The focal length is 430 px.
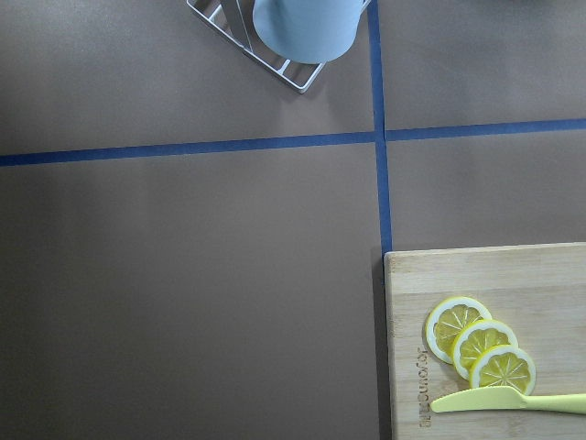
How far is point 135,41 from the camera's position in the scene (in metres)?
0.391

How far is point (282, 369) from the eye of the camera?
38.9cm

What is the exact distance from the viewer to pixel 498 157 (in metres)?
0.387

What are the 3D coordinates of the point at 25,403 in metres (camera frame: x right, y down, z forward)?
(-0.248, 0.168, 0.392)

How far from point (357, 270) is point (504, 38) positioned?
0.251m

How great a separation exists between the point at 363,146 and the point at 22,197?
1.044 ft

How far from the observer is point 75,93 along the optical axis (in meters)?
0.392

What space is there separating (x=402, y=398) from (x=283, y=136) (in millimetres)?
256

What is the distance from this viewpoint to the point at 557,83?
0.386 metres

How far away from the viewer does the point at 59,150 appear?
1.287 feet

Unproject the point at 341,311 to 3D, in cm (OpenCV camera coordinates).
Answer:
(4.3, 8.1, 38.9)

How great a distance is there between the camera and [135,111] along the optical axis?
0.391 meters

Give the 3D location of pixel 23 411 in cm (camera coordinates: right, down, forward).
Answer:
(-25.0, 17.5, 39.2)

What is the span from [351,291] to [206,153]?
0.601ft

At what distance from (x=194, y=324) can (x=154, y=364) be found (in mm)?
52

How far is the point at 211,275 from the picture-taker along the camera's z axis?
39.0 cm

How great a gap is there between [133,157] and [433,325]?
308mm

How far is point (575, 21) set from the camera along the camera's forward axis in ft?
1.266
